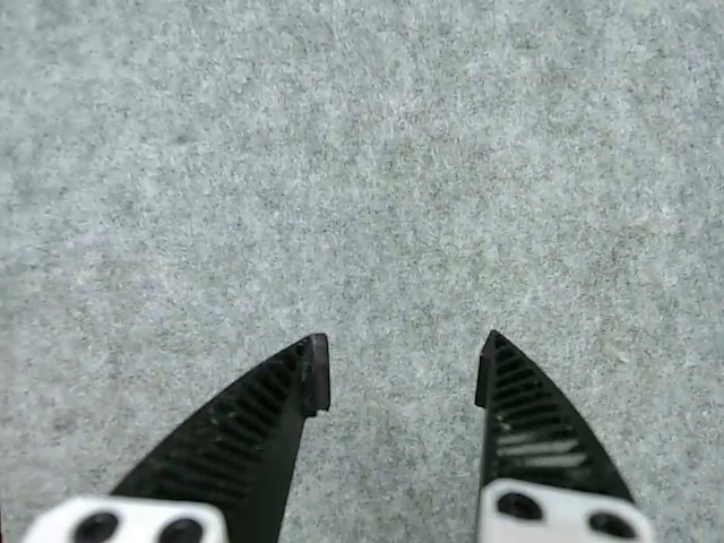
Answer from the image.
**For this image, determine the depth of the surface at (226, 23). Answer in a sentence.**
I'd estimate 22.8 centimeters.

**How far apart are the surface at (224, 291) and the surface at (554, 198) in real space, point to point? Tell me briefly.**
Close to 15.4 centimeters.

**how far away is the surface at (385, 128) from the camera in this shot
Tell me briefly.**
Somewhere near 23.1 centimeters.

**The surface at (253, 278) — depth? Answer in a sentence.**
The surface at (253, 278) sits about 21.9 centimeters away.

**What's the camera depth reading for the surface at (554, 198)? Tell me briefly.**
23.7 centimeters or so.

**How far from the camera would you say the surface at (448, 238) is? Answer in a sentence.**
The depth is 22.9 centimeters.

